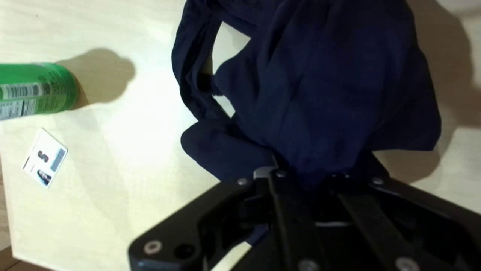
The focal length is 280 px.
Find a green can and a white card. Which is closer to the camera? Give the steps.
Green can: at (39, 85), depth ≈ 31.5 cm
White card: at (47, 153), depth ≈ 41.2 cm
Depths: 31.5 < 41.2
Closer: green can
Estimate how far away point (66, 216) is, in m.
0.432
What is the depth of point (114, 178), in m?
0.394
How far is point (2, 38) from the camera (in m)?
0.390
